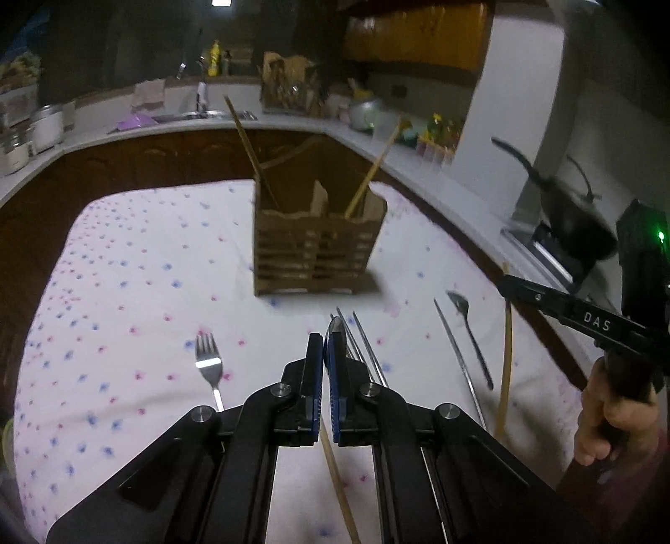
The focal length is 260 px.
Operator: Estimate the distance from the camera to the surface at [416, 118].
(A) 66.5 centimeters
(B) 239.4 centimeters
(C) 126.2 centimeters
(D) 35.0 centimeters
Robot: C
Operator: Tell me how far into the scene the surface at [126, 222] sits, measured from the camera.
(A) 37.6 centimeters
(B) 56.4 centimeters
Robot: A
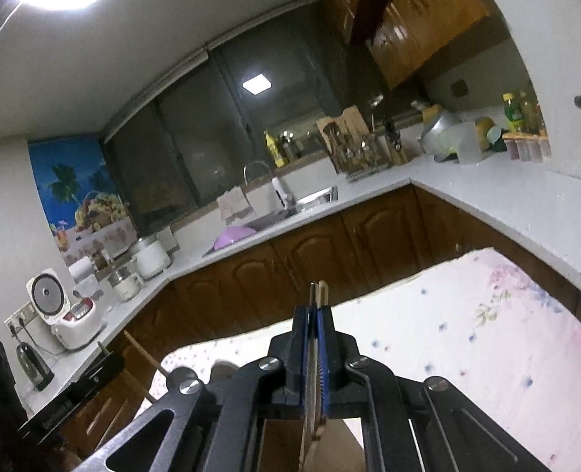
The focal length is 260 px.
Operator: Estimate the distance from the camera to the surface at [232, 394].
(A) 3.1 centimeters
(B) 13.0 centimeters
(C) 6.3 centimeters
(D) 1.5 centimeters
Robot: C
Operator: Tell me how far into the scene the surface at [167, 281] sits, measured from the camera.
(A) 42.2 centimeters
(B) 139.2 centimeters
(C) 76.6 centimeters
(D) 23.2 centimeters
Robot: B
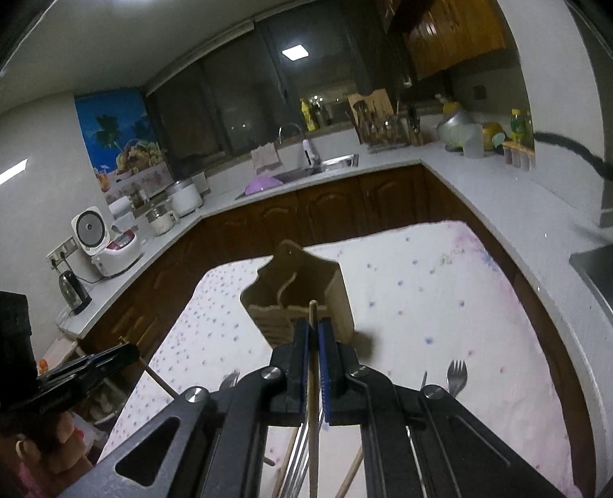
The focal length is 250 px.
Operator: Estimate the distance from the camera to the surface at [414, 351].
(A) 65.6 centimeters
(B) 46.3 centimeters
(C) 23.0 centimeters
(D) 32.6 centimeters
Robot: D
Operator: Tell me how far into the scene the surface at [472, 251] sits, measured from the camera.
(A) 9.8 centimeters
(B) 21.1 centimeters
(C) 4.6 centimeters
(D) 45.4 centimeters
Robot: D
